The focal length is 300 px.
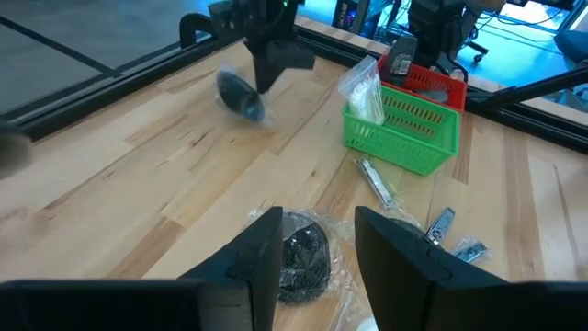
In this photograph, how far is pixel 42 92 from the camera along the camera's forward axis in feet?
5.604

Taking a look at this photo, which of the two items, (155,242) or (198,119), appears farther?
(198,119)

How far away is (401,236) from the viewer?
80mm

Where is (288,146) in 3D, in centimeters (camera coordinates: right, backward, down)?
(-0.9, -41.1, -3.0)

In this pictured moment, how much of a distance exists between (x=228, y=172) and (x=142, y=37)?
2501mm

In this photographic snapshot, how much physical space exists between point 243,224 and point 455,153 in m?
0.263

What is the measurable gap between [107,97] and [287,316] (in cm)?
37.4

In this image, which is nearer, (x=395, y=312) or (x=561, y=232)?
(x=395, y=312)

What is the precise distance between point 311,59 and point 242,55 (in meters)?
0.265

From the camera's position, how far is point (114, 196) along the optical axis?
31.2cm

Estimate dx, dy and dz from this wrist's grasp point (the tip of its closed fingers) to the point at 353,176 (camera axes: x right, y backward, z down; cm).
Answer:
(6.5, -27.8, -0.9)

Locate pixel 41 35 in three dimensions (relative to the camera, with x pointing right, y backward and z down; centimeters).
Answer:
(-183.4, -213.1, -96.1)

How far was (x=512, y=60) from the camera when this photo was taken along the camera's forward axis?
2.848 m

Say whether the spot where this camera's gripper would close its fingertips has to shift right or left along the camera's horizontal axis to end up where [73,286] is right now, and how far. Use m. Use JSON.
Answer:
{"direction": "left", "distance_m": 0.035}

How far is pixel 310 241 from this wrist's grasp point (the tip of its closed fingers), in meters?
0.197

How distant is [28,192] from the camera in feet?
0.983

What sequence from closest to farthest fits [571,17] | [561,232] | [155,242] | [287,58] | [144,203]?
[155,242] < [144,203] < [287,58] < [561,232] < [571,17]

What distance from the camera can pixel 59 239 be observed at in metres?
0.270

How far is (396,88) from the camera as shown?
457 millimetres

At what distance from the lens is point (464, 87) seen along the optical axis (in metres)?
0.488

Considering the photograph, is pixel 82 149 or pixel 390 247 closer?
pixel 390 247

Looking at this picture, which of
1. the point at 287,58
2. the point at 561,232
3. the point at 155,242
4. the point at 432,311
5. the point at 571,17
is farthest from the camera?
the point at 571,17

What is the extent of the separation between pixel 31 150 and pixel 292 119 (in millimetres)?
326

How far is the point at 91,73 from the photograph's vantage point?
1.914 m

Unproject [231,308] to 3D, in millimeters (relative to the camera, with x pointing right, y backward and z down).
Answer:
(-10, -44, 21)

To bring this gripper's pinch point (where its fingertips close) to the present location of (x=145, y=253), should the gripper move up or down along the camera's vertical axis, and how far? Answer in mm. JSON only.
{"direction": "down", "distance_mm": 59}

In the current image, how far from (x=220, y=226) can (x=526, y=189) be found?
424 millimetres
